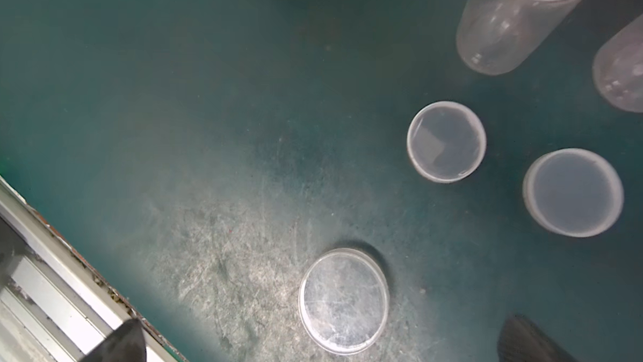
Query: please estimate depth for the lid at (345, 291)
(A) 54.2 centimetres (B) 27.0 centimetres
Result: B
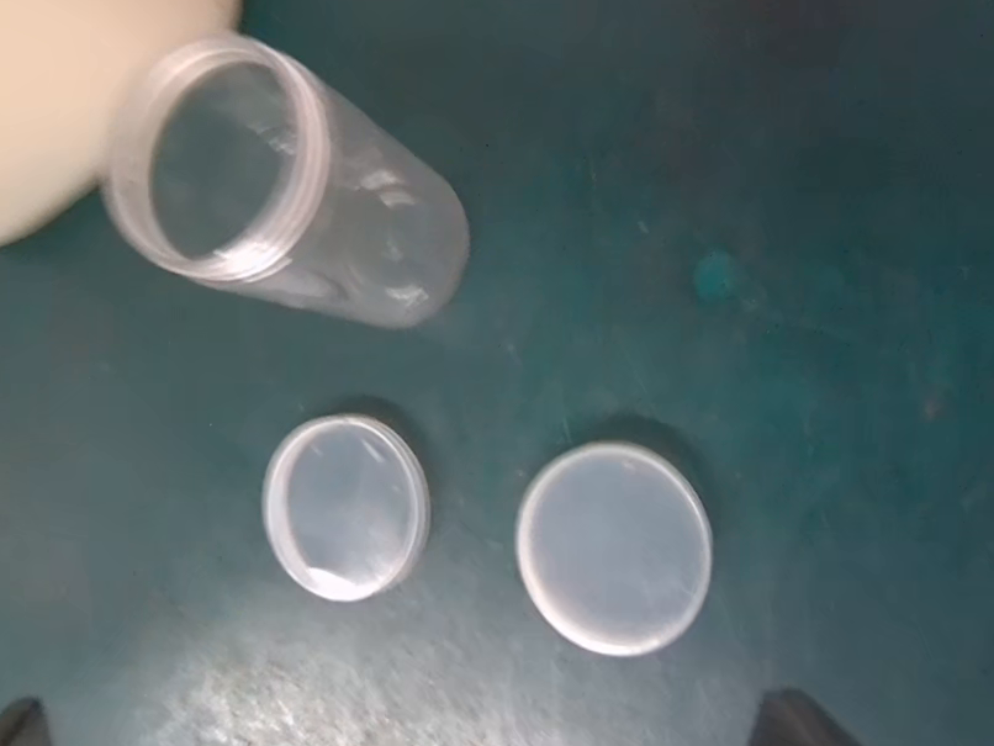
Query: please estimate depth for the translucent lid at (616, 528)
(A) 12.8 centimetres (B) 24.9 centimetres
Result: B
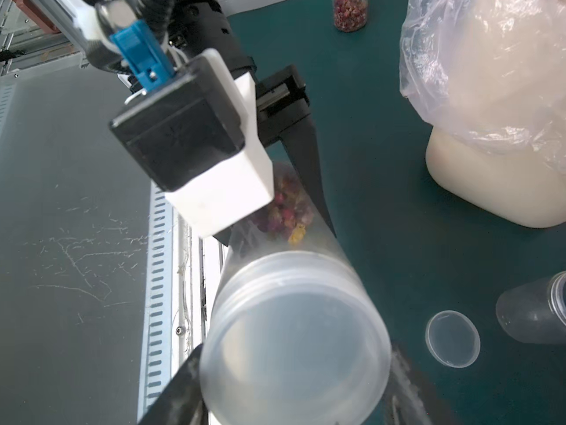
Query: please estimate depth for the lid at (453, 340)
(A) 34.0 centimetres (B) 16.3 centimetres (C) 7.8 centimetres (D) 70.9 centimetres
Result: A
